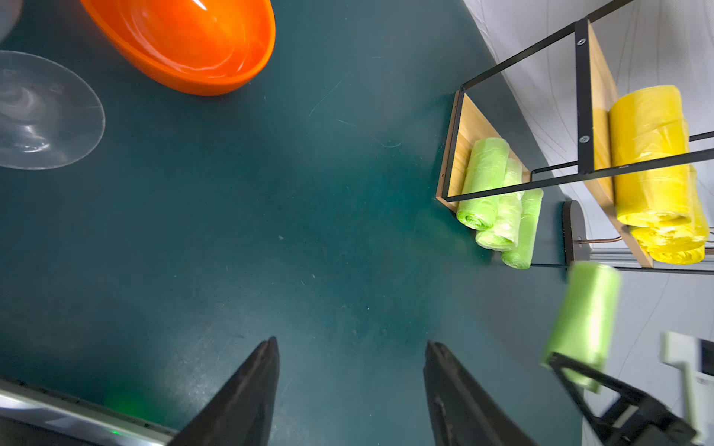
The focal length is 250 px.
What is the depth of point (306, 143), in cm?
26.1
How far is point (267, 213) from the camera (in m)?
0.231
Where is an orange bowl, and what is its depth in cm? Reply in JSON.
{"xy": [199, 45], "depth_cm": 19.9}
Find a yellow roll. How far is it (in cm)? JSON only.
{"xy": [648, 124], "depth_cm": 24.5}
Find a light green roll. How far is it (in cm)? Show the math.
Location: (581, 335)
Edge pixels: (575, 359), (599, 263)
Size in pixels = √((599 - 575)² + (359 - 263)²) = 99 px
Real size ≈ 11.0 cm
Depth = focal length × real size / size in pixels = 250 × 11.0 / 99 = 27.8 cm
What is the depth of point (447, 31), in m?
0.442
